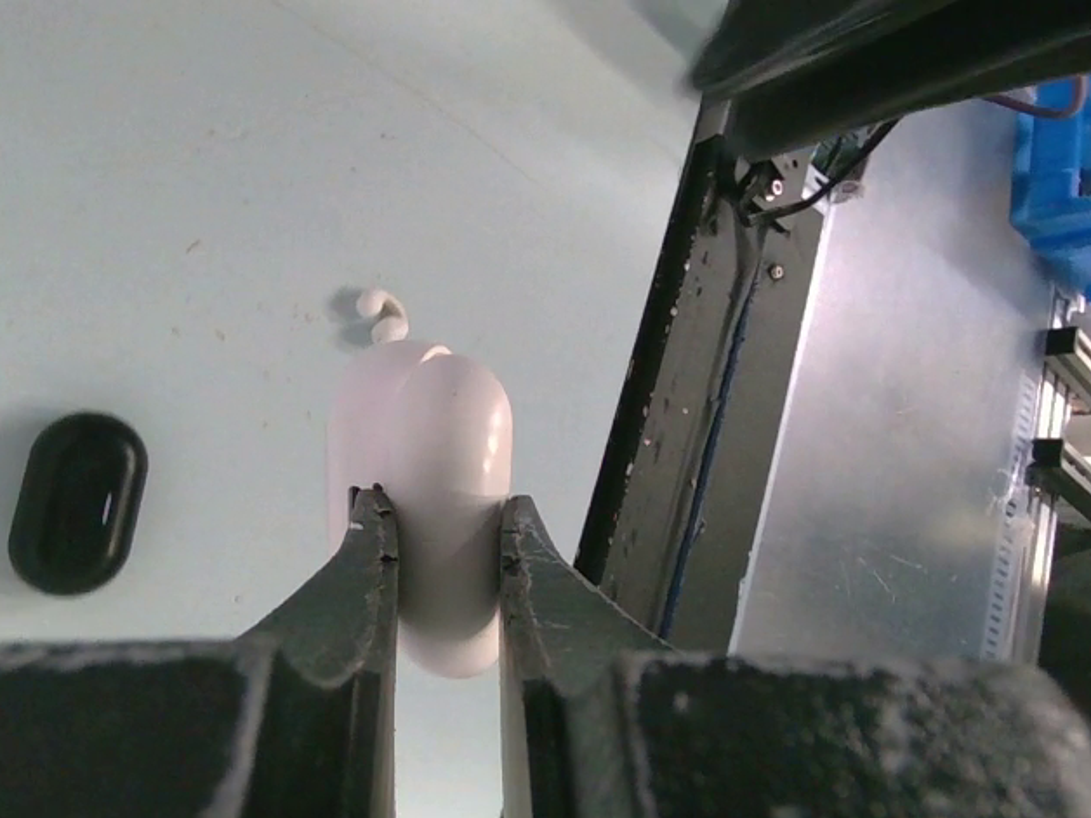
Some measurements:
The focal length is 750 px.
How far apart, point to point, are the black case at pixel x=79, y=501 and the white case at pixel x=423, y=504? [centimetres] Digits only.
18.4
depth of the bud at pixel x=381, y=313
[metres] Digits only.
0.354
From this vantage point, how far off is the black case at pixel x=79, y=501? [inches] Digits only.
10.3
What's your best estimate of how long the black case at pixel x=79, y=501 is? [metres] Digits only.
0.065
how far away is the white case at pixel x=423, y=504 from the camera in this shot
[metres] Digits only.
0.133
